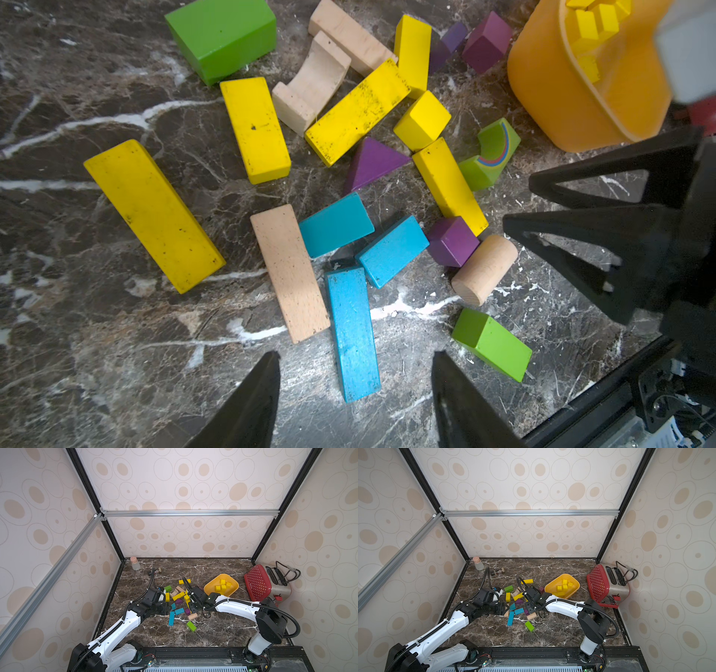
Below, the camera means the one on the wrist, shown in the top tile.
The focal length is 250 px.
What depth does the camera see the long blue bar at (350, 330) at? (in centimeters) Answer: Around 18.7 centimeters
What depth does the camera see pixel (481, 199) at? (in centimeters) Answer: Around 25.5 centimeters
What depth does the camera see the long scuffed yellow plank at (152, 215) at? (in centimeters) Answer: Around 15.3 centimeters
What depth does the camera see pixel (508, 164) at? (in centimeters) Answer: Around 27.0 centimeters
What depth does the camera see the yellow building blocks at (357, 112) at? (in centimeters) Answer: Around 19.4 centimeters
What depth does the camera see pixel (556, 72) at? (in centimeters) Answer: Around 22.7 centimeters
